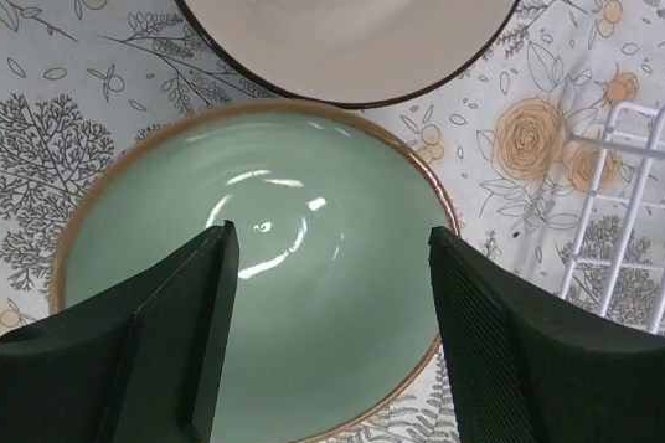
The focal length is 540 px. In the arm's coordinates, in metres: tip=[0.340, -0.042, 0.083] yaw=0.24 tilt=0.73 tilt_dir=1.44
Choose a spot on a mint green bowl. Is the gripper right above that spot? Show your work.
Mint green bowl: at (289, 168)
Spot straight below the gripper: (298, 199)
Offset right in the picture ≈ -0.004 m
Offset up in the picture ≈ 0.011 m
Picture right, in the arm's axes = (cos(yaw), sin(yaw)) = (cos(0.24), sin(0.24)) = (0.971, 0.238)
Picture up, in the arm's axes = (-sin(yaw), cos(yaw)) = (-0.238, 0.971)
Move = offset right · picture right + offset up · picture up = -0.004 · (0.971, 0.238) + 0.011 · (-0.238, 0.971) = (-0.007, 0.010) m
New position = tip + move = (0.340, -0.042) + (-0.007, 0.010) = (0.333, -0.032) m
Distance to move = √((-0.007)² + 0.010²) = 0.012 m
Lined up (within 0.02 m)? 0.012 < 0.02, so yes
